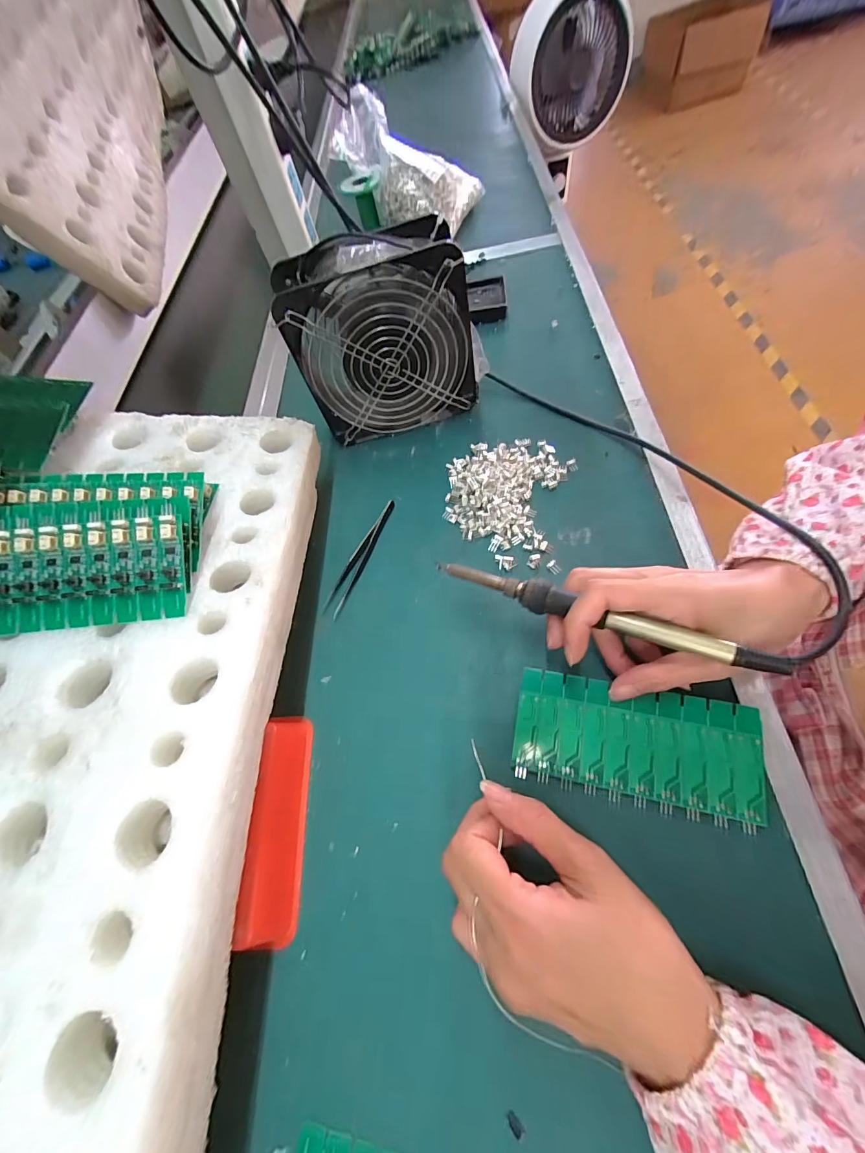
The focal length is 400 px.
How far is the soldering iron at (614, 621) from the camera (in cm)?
24.6
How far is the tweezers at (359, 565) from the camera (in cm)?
34.7
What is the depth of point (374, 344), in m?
0.332
